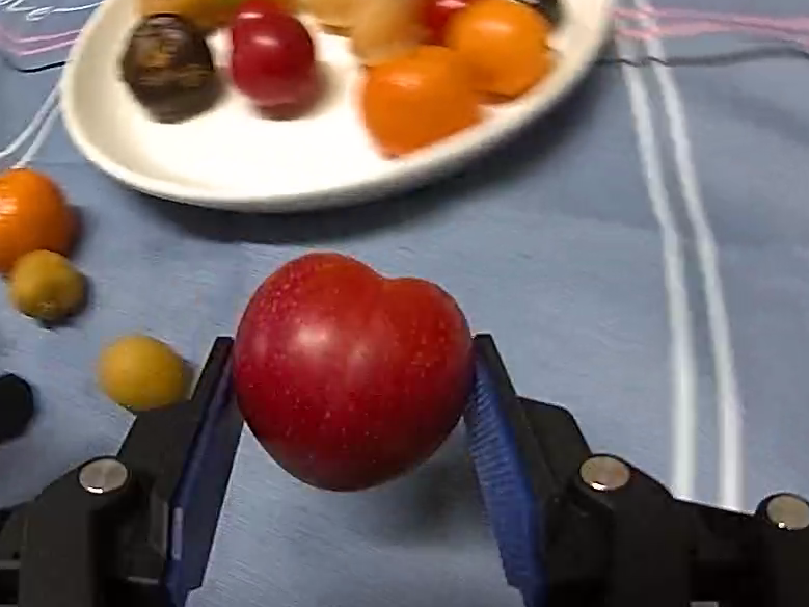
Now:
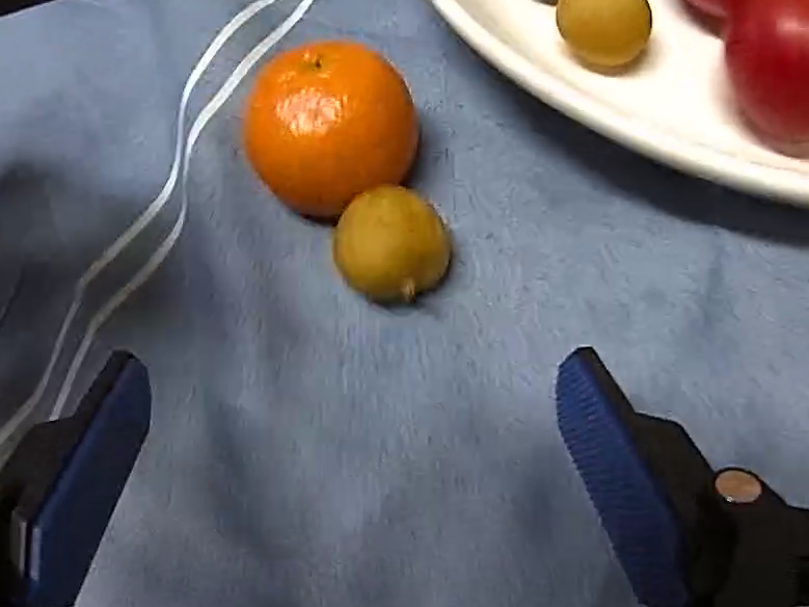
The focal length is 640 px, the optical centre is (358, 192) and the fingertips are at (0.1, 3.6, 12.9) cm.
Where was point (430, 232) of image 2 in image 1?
[60, 273]
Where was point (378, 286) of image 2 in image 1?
[34, 309]
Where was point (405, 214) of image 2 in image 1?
[42, 263]
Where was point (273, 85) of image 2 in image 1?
out of view
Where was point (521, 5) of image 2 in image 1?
[146, 126]
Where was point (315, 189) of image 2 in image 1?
out of view
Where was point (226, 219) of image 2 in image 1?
out of view
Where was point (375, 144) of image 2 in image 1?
[31, 226]
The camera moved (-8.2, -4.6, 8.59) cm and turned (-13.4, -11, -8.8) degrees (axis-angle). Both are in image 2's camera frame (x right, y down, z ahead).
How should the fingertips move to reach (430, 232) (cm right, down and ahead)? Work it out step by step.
In image 1: (60, 273)
Lens distortion: too large to triangulate
Depth by eye ≈ 14.5 cm
Right of the camera = (x − centre x) × depth / focal length = (430 − 358) × 14.5 / 640 = 1.6 cm
Down from the camera = (y − centre y) × depth / focal length = (232 − 192) × 14.5 / 640 = 0.9 cm
Offset = (right, down, depth) − fingertips = (1.6, 0.9, 14.5) − (0.1, 3.6, 12.9) = (1.5, -2.7, 1.6) cm
Between the fingers? no
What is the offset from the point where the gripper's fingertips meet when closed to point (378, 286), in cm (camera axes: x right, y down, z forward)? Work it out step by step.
In image 1: (34, 309)
Lens distortion: too large to triangulate
Depth by eye ≈ 14.4 cm
Right of the camera = (x − centre x) × depth / focal length = (378 − 358) × 14.4 / 640 = 0.5 cm
Down from the camera = (y − centre y) × depth / focal length = (286 − 192) × 14.4 / 640 = 2.1 cm
Offset = (right, down, depth) − fingertips = (0.5, 2.1, 14.4) − (0.1, 3.6, 12.9) = (0.4, -1.5, 1.5) cm
Between the fingers? no
